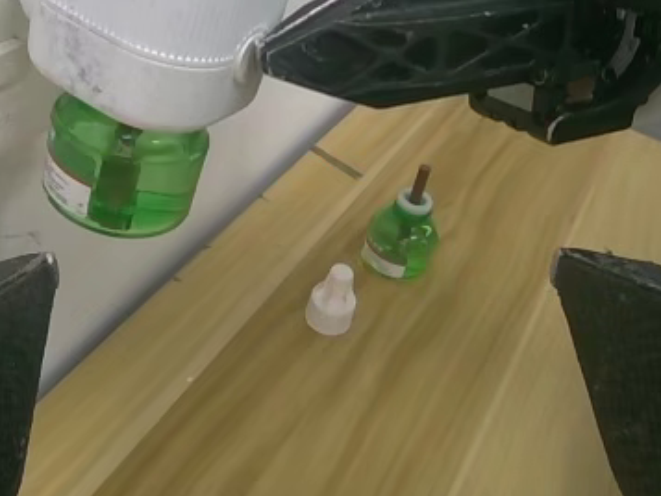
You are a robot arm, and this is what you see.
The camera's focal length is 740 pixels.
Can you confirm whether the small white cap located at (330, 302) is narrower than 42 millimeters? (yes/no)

Yes

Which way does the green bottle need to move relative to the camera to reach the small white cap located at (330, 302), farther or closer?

Farther

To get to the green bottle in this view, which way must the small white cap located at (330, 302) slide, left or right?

Left

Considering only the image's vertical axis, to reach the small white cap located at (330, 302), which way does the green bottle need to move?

Down

